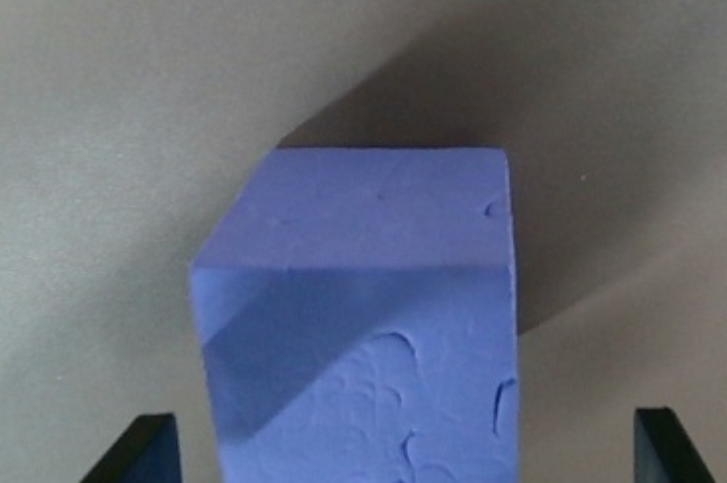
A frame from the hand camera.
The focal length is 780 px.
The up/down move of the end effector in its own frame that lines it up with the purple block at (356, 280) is 0.035 m up.
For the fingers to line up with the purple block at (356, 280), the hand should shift 0.009 m to the left.
